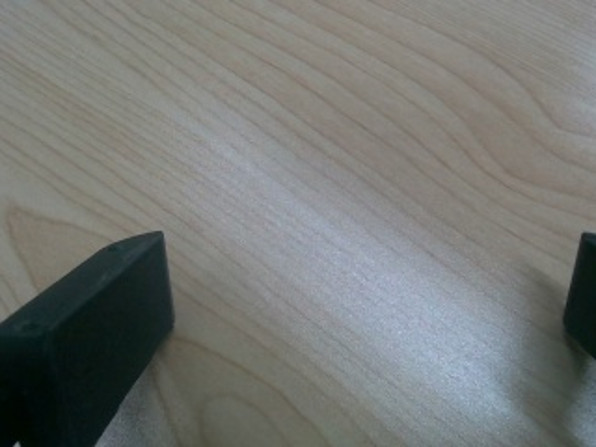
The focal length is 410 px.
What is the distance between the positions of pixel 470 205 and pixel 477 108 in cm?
3.5

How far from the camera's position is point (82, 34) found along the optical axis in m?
0.15

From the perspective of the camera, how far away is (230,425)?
0.291 feet

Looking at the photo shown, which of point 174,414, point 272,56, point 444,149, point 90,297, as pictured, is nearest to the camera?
point 90,297

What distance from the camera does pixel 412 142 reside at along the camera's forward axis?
0.386 feet

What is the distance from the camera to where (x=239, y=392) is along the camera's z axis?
9.2 cm

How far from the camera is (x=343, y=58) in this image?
13.5 cm

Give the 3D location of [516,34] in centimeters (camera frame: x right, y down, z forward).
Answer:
(7.7, -6.6, 13.5)

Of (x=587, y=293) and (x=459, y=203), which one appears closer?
(x=587, y=293)

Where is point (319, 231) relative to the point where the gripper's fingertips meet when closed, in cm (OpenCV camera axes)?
(-1.2, -0.4, -0.4)

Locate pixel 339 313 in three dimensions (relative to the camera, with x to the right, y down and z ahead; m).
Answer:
(0.010, 0.022, 0.097)

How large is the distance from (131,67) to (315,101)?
6.4 centimetres

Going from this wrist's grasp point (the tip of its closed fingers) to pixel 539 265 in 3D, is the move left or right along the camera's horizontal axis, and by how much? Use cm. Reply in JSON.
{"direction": "right", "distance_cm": 4.3}

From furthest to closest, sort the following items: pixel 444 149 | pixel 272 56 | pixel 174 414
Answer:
pixel 272 56, pixel 444 149, pixel 174 414

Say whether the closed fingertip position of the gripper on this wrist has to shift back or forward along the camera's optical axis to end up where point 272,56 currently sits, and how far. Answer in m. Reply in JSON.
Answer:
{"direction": "forward", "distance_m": 0.026}

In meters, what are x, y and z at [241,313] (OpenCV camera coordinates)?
(-0.013, 0.022, 0.099)

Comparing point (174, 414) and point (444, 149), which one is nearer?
point (174, 414)

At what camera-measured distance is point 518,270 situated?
0.321 feet

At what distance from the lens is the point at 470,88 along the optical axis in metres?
0.12

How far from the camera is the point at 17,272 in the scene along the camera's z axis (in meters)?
0.11

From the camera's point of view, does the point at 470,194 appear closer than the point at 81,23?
Yes

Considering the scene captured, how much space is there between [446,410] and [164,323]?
0.212 feet

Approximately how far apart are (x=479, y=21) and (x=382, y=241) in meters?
0.09

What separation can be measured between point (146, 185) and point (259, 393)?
65 mm

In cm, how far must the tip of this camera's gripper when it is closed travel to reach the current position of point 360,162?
2.4

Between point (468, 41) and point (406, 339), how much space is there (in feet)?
0.34

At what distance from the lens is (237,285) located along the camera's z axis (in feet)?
0.34
